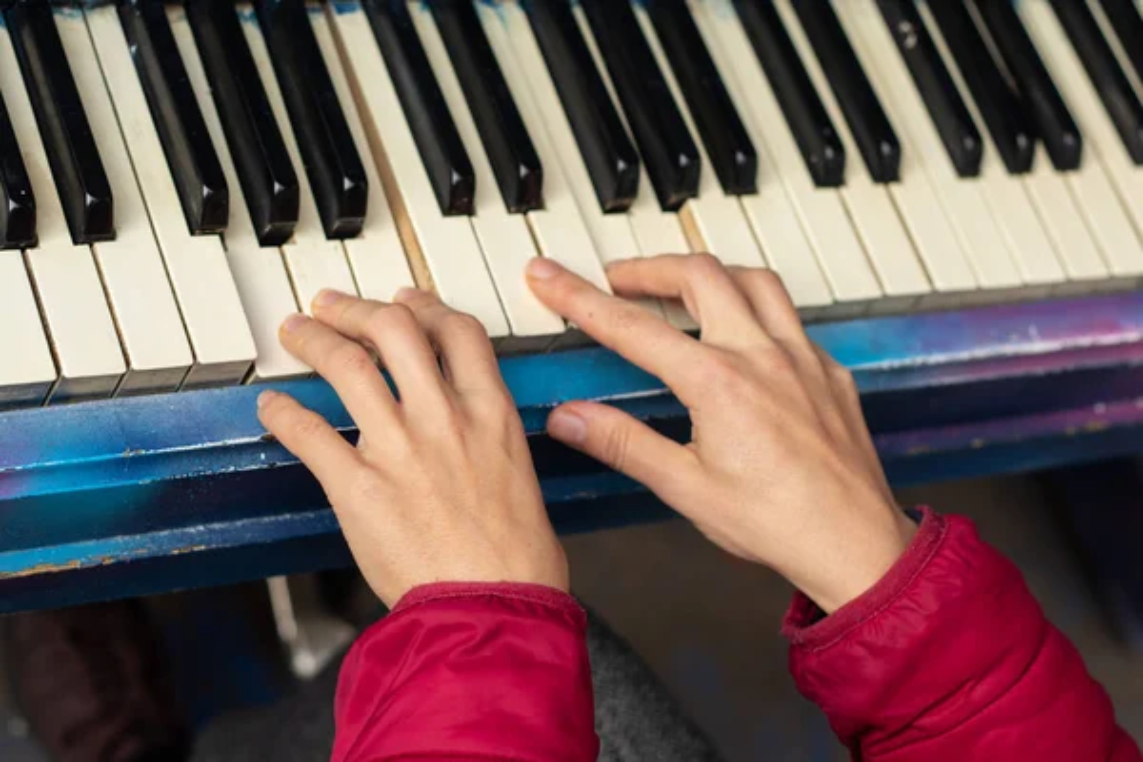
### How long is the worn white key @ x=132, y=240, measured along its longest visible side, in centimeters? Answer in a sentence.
At its longest, the worn white key @ x=132, y=240 measures roughly 13.3 cm.

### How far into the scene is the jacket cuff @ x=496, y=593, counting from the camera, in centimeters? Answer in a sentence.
The camera sees the jacket cuff @ x=496, y=593 at a depth of 69.9 cm.

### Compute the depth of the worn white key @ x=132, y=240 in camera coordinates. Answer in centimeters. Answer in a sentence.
The camera sees the worn white key @ x=132, y=240 at a depth of 74.0 cm.

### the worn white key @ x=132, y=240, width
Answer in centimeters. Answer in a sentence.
For the worn white key @ x=132, y=240, the width is 2.0 cm.

